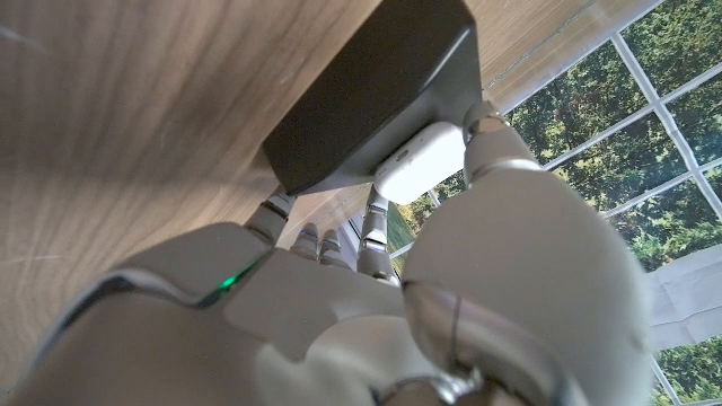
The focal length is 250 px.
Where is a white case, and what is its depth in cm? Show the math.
Location: (420, 161)
Endpoints: (407, 143), (435, 184)
Span in the image = √((435 − 407)² + (184 − 143)²) = 50 px
Actual span ≈ 2.9 cm
Depth = focal length × actual span ÷ span in the image = 250 × 2.9 ÷ 50 = 14.5 cm
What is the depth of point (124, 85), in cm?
6.8
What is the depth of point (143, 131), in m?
0.083
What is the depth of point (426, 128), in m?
0.135
